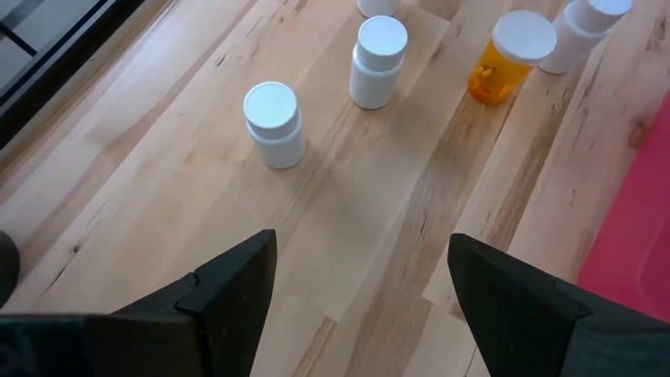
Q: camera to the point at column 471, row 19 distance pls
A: 33.5 centimeters
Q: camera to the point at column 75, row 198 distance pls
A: 27.2 centimeters
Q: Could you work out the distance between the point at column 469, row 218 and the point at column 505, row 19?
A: 15.5 centimeters
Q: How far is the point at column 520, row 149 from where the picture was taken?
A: 29.4 centimeters
